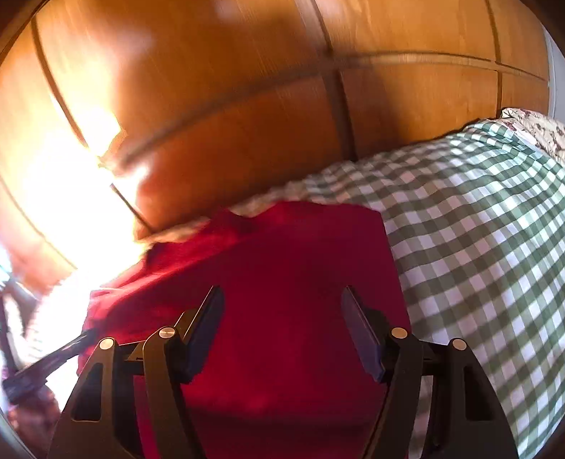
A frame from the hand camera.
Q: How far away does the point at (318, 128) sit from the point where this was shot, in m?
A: 0.292m.
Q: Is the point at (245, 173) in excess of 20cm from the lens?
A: Yes.
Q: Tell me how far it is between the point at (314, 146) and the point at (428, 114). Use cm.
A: 21.3cm.
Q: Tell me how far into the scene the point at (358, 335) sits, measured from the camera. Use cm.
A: 8.3cm.
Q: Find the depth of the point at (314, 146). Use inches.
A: 12.2in.
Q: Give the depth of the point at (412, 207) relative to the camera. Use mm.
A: 199mm.
